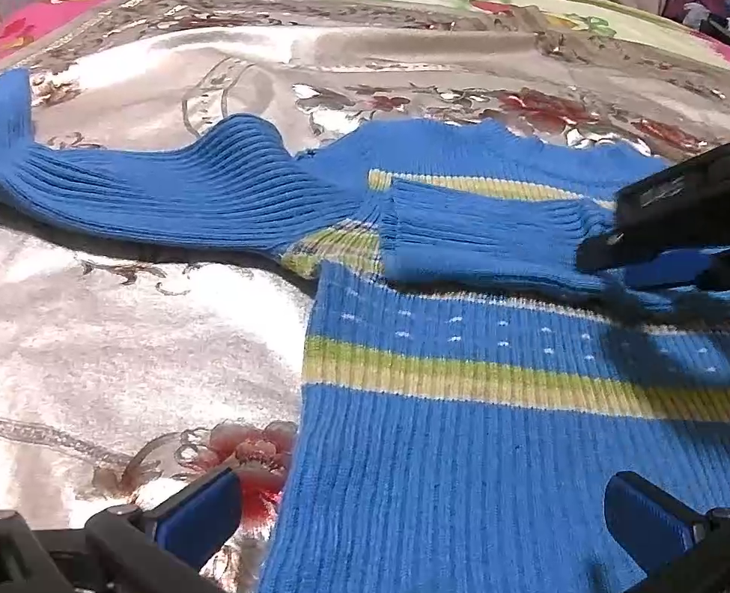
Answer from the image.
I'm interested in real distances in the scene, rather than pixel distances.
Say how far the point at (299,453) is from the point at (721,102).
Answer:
approximately 0.776 m
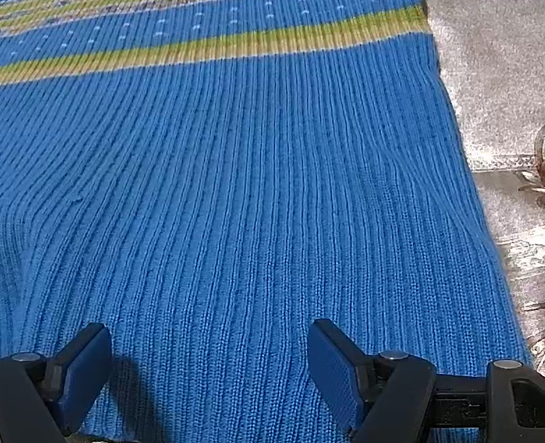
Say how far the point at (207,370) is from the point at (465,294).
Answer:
approximately 0.081 m
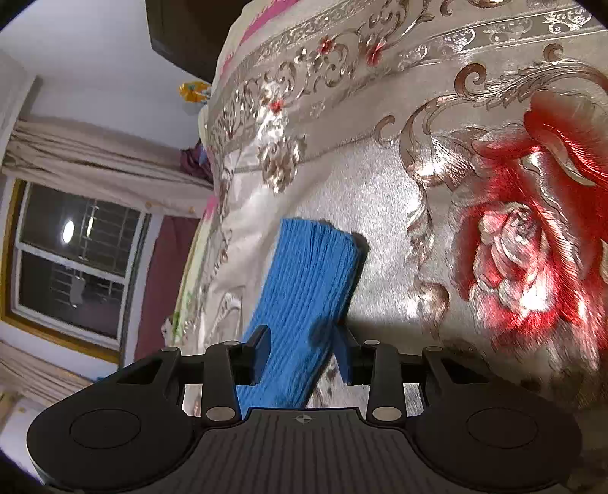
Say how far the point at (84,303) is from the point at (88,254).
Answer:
approximately 0.487 m
